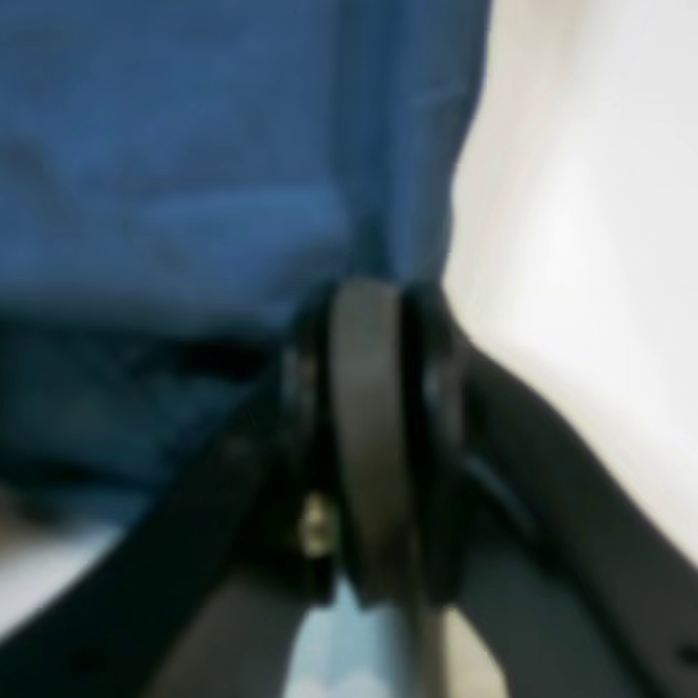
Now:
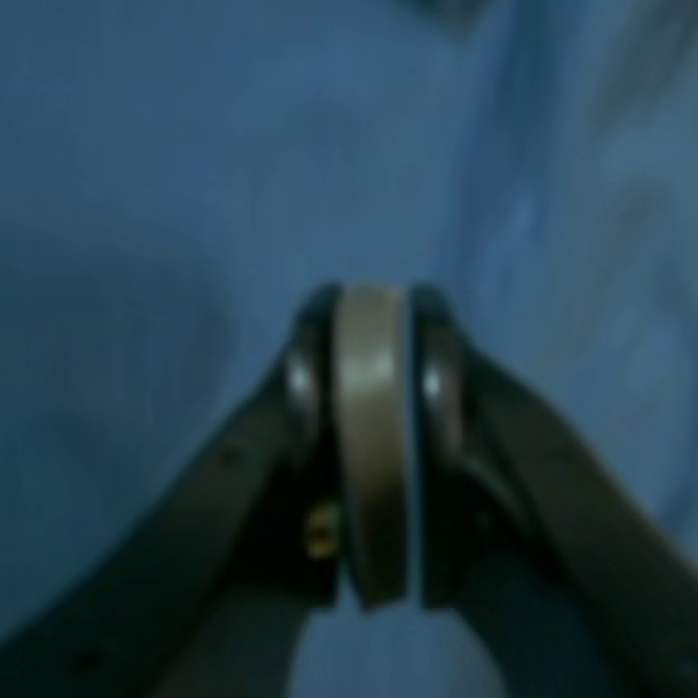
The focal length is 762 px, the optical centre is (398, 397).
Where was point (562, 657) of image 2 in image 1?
on the gripper
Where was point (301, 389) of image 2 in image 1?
on the gripper
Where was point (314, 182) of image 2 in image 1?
out of view
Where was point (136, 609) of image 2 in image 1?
on the gripper
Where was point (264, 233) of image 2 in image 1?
out of view
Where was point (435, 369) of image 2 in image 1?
on the gripper
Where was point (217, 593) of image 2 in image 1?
on the gripper
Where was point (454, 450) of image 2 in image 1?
on the gripper
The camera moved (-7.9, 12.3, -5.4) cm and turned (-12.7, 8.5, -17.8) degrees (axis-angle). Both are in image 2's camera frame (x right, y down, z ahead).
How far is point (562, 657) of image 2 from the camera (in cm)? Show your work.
Same point in image 1: it moves with the camera, so can't triangulate
Depth by eye ≈ 7.0 cm
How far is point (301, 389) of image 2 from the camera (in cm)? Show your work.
Same point in image 1: it moves with the camera, so can't triangulate
Depth by eye ≈ 9.3 cm
